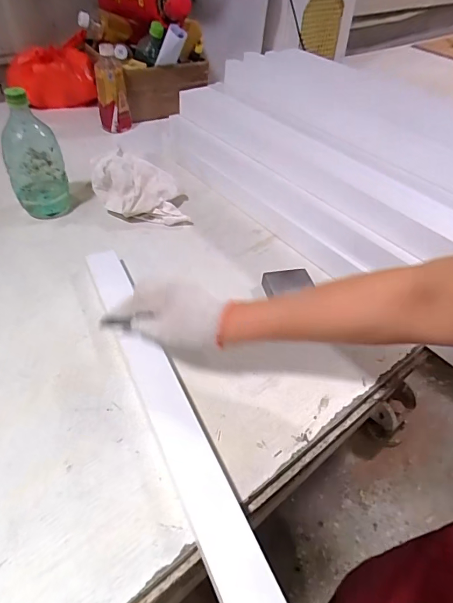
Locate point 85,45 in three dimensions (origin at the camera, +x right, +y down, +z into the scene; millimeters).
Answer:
(-417, -757, 1204)

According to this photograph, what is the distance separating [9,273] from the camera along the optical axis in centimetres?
63.7

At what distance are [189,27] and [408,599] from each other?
4.087ft

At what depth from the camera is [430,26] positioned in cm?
215.0

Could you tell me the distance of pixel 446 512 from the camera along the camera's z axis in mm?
1215

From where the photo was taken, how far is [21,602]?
1.119 feet

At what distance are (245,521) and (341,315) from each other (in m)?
0.215

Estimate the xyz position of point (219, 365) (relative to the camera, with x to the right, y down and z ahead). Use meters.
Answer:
(-0.009, 0.082, 0.518)

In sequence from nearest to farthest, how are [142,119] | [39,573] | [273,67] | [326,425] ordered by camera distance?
1. [39,573]
2. [326,425]
3. [273,67]
4. [142,119]

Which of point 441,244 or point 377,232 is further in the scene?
point 377,232

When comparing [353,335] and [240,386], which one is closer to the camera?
[353,335]

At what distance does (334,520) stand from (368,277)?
1035 millimetres

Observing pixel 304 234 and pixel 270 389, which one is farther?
pixel 304 234

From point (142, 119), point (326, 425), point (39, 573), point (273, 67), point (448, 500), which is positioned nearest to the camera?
point (39, 573)

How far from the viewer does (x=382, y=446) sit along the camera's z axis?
4.339 feet

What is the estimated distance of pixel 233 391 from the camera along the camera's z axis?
49.7cm

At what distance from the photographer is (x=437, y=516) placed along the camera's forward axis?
3.973 ft

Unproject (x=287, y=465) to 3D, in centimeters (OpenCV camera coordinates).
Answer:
(6.6, 17.8, 44.1)

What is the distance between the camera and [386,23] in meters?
1.967

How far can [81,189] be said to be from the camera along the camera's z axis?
0.821 m

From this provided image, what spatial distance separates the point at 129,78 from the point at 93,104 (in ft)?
0.675

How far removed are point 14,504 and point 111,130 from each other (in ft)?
2.932

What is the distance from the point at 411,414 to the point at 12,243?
4.185 feet
